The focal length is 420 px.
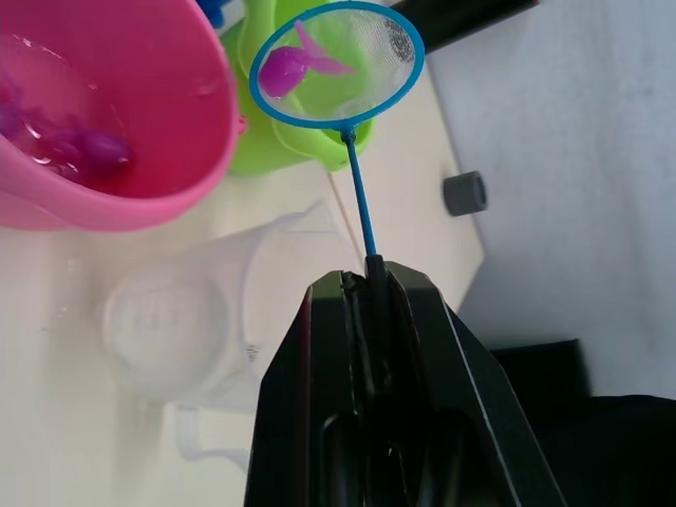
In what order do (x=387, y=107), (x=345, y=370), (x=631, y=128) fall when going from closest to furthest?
1. (x=345, y=370)
2. (x=387, y=107)
3. (x=631, y=128)

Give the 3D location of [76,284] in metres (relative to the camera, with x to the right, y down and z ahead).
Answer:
(-0.125, 0.016, 0.196)

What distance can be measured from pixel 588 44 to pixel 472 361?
65.6 cm

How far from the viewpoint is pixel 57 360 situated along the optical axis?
185mm

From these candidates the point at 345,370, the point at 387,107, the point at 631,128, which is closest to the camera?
the point at 345,370

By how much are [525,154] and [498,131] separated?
57mm

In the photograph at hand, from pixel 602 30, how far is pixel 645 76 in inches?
3.30

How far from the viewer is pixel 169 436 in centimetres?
21.5

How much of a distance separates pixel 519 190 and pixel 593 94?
172 millimetres

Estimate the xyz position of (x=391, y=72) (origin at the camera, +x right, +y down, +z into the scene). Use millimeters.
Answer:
(22, -75, 173)

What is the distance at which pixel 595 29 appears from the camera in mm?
543

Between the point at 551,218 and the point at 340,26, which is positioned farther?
the point at 551,218

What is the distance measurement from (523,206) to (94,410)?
67.5 centimetres

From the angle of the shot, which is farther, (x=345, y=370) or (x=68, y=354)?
(x=68, y=354)

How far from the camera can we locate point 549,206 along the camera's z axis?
0.674 metres

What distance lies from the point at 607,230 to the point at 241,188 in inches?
24.14

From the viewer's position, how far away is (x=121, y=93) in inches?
8.30

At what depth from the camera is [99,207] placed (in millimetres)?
133

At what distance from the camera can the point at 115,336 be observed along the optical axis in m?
0.204

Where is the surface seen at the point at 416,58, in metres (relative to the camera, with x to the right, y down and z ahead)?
(0.033, -0.080, 0.172)

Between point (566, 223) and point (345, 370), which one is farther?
point (566, 223)

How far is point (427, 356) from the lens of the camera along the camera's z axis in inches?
2.40

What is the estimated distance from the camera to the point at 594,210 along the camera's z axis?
0.644 m
